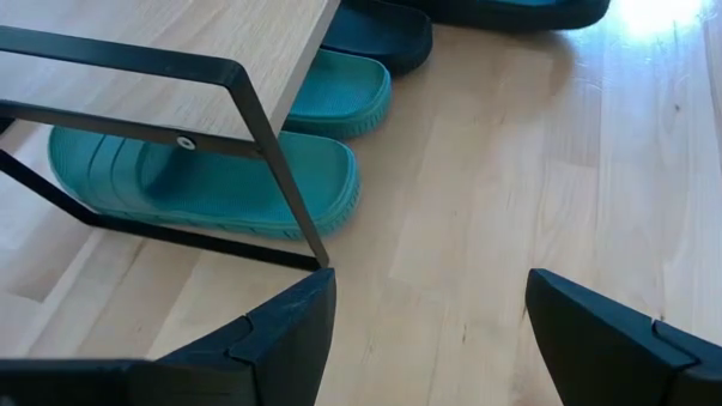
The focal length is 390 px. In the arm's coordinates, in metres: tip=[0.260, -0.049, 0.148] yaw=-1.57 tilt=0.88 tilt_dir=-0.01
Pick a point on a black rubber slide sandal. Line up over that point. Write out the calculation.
Black rubber slide sandal: pixel (378, 30)
Going straight down, the gripper lands at: (399, 377)
Offset right in the image ≈ -0.017 m
Offset up in the image ≈ 0.306 m
Image right, in the arm's axes = (cos(yaw), sin(yaw)) = (cos(-1.57), sin(-1.57)) = (0.001, -1.000)
Image up, in the arm's axes = (-sin(yaw), cos(yaw)) = (1.000, 0.001)
Move = offset right × image right + offset up × image up = -0.017 × (0.001, -1.000) + 0.306 × (1.000, 0.001) = (0.306, 0.017) m
New position = tip + move = (0.260, -0.049) + (0.306, 0.017) = (0.566, -0.032) m
Length of the move = √(0.306² + 0.017²) = 0.306 m
Lined up before the move (within 0.02 m)? 0.306 ≥ 0.02, so no
